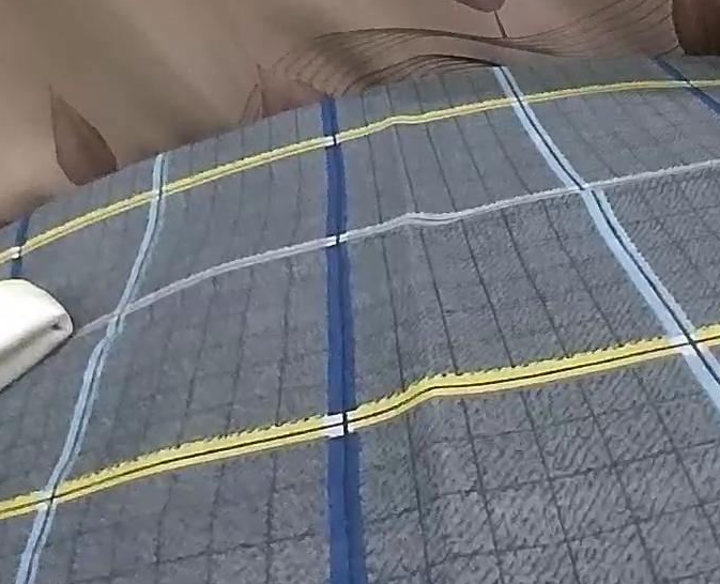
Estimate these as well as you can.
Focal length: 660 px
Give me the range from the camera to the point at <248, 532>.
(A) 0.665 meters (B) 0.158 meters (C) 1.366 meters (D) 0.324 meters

B

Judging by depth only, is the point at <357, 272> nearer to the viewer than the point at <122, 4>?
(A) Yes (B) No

A

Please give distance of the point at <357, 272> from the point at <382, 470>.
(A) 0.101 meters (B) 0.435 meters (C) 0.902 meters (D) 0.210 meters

A

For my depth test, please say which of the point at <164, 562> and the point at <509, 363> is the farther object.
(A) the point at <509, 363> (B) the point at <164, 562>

A

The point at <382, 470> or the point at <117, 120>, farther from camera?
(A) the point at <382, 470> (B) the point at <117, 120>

B

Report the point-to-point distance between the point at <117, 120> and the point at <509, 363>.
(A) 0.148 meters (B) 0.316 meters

B

